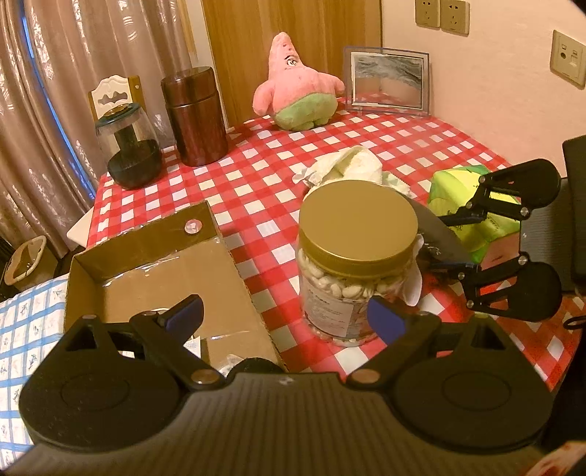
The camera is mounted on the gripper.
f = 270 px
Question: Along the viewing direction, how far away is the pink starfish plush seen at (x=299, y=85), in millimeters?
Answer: The distance between the lens and the pink starfish plush seen at (x=299, y=85) is 509 millimeters.

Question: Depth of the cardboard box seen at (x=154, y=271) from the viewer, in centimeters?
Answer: The range from the camera to the cardboard box seen at (x=154, y=271) is 34.2 centimeters.

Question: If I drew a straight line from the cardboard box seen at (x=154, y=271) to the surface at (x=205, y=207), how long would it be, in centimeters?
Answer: The surface at (x=205, y=207) lies at a distance from the cardboard box seen at (x=154, y=271) of about 11.4 centimeters.

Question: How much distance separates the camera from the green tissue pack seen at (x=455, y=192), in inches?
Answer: The green tissue pack seen at (x=455, y=192) sits 11.1 inches from the camera.

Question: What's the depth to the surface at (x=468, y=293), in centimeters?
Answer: The surface at (x=468, y=293) lies at roughly 19.3 centimeters from the camera.

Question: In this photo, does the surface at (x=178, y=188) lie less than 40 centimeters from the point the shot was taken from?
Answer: no

